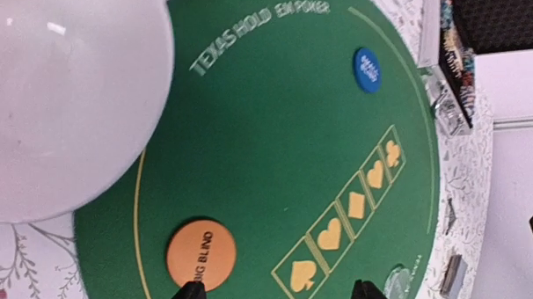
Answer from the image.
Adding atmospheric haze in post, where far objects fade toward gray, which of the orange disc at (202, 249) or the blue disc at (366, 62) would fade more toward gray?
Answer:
the blue disc
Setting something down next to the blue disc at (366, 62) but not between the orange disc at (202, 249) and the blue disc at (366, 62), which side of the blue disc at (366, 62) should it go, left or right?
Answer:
right
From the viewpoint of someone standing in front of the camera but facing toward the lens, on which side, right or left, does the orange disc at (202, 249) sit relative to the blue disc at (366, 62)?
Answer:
right
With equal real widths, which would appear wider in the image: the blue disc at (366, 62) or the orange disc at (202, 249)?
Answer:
the orange disc
